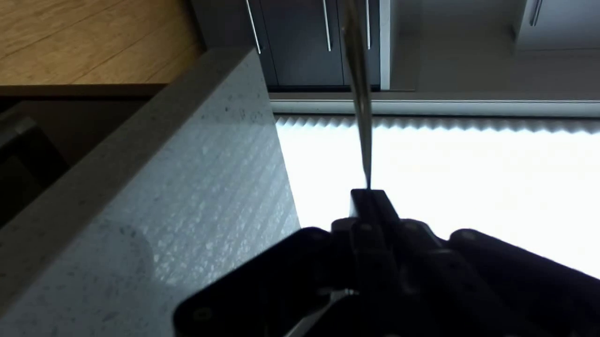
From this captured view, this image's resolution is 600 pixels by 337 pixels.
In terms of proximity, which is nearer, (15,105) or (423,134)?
(15,105)

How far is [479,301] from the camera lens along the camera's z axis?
0.263ft

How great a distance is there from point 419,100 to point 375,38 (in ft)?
0.86

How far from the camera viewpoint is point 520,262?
0.10 meters

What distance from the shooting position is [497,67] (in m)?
1.35

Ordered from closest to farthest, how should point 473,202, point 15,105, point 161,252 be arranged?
point 161,252 < point 15,105 < point 473,202

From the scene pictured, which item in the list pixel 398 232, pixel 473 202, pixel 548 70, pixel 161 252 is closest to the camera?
pixel 398 232

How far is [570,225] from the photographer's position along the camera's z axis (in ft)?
2.75

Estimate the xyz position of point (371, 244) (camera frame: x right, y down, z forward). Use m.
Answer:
(0.022, 0.024, 0.109)

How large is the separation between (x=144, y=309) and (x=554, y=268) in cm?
15.7

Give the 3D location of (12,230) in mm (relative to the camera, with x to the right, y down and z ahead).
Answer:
(-107, 22, 127)

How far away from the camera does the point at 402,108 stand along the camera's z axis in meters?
1.24

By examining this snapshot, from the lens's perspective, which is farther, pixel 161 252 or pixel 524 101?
pixel 524 101

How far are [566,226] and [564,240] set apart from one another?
4.2cm

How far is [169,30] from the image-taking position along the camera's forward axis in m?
1.46

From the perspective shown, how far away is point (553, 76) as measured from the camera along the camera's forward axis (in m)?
1.26

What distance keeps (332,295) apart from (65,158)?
0.18 meters

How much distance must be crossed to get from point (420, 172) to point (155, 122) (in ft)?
3.20

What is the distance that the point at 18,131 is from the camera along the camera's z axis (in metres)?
0.17

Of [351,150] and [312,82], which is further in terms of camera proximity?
[312,82]

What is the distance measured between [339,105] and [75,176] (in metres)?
1.21

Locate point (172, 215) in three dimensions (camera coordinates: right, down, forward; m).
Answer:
(-0.063, 0.022, 0.167)

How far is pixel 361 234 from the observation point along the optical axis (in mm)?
119
